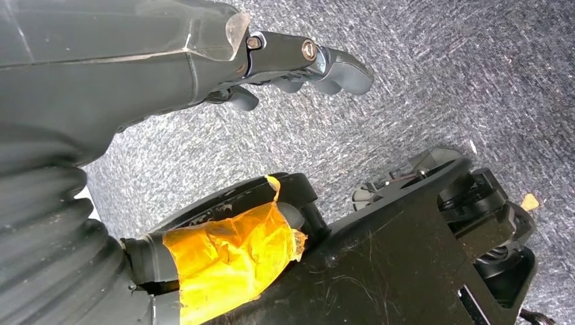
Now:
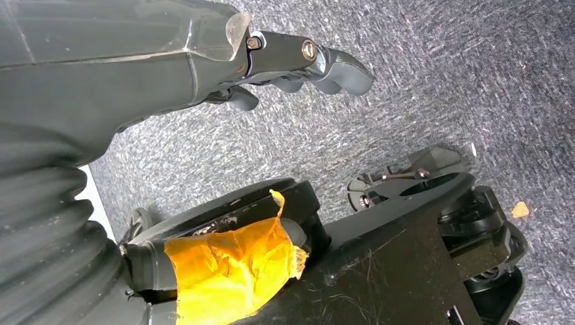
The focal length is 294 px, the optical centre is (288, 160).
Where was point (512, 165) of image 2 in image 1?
[514, 158]
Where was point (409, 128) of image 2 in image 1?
[407, 132]
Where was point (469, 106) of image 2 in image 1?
[462, 104]
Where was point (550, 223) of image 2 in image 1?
[562, 212]
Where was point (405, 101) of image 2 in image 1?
[399, 107]
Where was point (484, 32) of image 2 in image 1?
[466, 33]
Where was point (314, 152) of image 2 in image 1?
[316, 166]
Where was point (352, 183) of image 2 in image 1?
[356, 193]
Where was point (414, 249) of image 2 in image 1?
[416, 229]
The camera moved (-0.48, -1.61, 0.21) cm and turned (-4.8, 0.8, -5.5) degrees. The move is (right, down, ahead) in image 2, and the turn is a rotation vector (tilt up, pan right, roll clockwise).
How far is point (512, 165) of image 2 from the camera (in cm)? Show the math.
Same point in image 1: (514, 158)
Lens distortion: small
With the camera's turn undone = (514, 158) rotated by (4.8, -0.8, 5.5) degrees = (508, 155)
Shift in y = 155 - 165 = -10 px
Pixels from centre = 155 - 160 = -5 px
Depth = (focal length * move down - pixels from centre * move ahead) / shift = (294 * (-1.61) - (-5) * 0.21) / (-10) = (-473.34 - (-1.05)) / (-10) = -472.29 / (-10) = 47.2 cm
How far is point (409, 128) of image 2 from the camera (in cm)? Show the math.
Same point in image 1: (407, 132)
Lens distortion: small
With the camera's turn undone = (407, 132) rotated by (4.8, -0.8, 5.5) degrees = (407, 119)
Shift in y = 119 - 128 = -9 px, too small to triangulate
Depth by eye: about 53.4 cm
